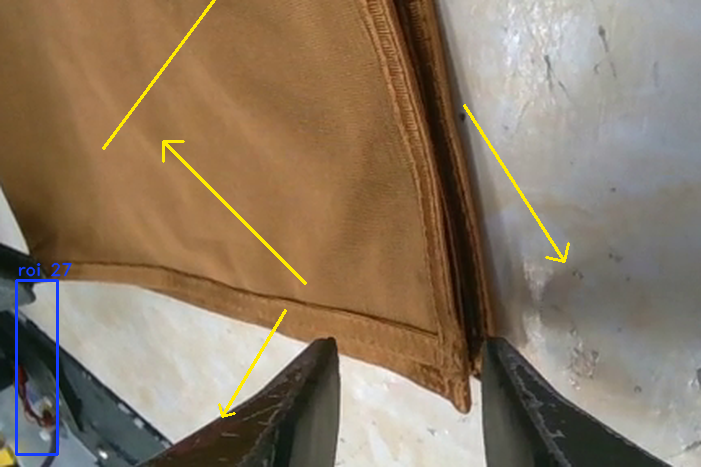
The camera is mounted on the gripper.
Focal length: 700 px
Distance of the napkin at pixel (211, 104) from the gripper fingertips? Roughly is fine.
The napkin at pixel (211, 104) is 88 millimetres away.
